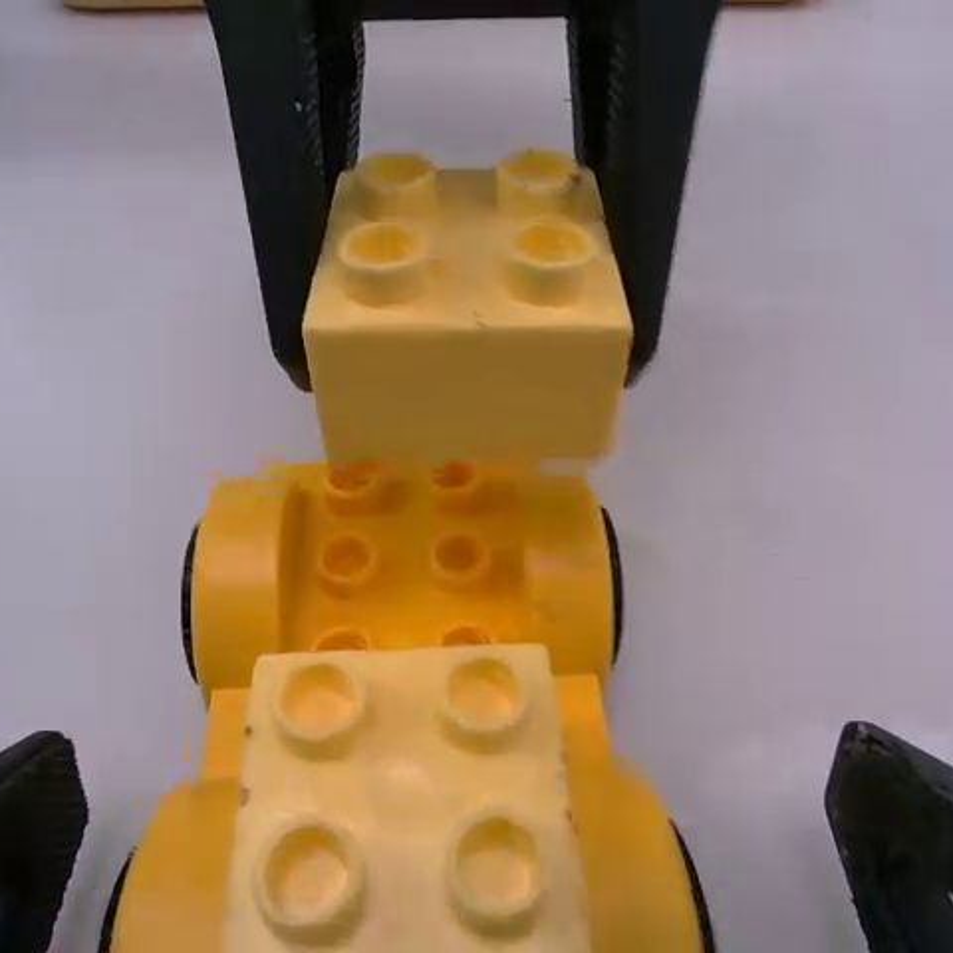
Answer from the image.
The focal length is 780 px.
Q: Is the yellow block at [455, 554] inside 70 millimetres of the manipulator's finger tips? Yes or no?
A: yes
